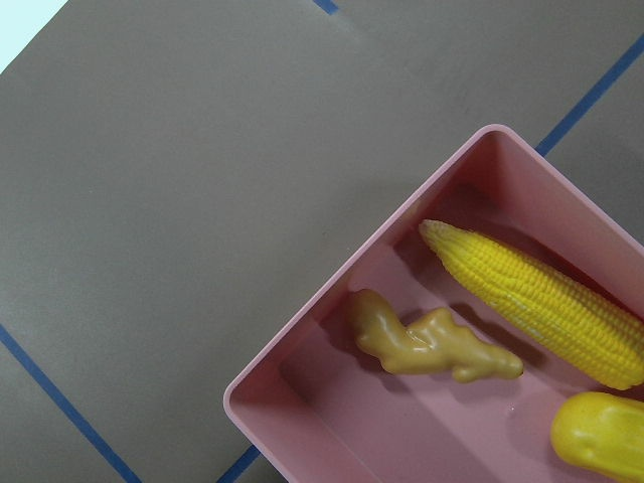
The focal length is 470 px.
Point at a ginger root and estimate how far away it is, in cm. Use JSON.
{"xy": [433, 348], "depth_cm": 34.0}
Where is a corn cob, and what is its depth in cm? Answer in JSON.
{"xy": [537, 303], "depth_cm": 32.0}
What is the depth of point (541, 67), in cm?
37.7
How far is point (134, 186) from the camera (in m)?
0.406
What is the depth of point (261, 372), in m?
0.317
